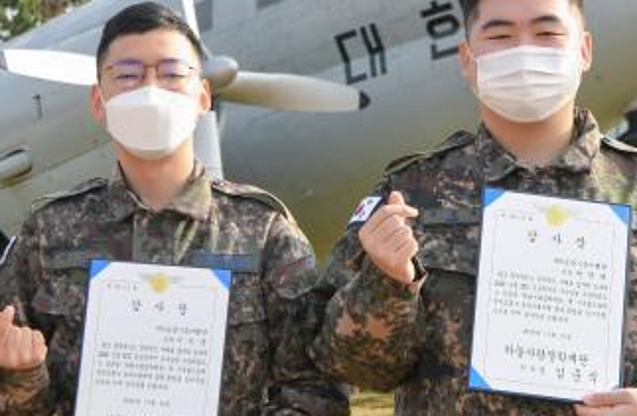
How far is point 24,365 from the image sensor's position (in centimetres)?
307

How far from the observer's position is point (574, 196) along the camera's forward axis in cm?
349

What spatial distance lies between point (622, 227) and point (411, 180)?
57 cm

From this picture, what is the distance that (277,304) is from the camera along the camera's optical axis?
353cm

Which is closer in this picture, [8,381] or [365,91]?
[8,381]

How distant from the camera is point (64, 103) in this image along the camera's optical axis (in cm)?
1221

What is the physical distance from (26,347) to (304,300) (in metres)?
0.80

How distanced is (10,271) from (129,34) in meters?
0.73

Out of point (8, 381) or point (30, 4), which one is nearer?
point (8, 381)

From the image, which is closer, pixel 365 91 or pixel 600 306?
pixel 600 306

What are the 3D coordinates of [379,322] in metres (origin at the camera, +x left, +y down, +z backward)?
(-0.14, 0.27, -3.17)

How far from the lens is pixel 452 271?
341cm

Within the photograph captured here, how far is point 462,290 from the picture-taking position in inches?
134

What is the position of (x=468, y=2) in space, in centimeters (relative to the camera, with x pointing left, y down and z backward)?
(-40, -56, -362)

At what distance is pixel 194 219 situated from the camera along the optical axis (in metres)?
3.57

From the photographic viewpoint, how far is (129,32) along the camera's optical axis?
12.0ft

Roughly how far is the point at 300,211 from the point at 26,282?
10.4m

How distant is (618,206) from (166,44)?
1.27 metres

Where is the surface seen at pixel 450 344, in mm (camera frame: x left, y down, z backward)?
(-333, 345, -3383)

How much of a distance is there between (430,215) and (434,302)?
0.23m

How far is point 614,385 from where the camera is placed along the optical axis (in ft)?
10.7

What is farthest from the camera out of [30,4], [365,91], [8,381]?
[30,4]

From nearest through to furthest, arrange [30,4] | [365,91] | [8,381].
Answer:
1. [8,381]
2. [365,91]
3. [30,4]
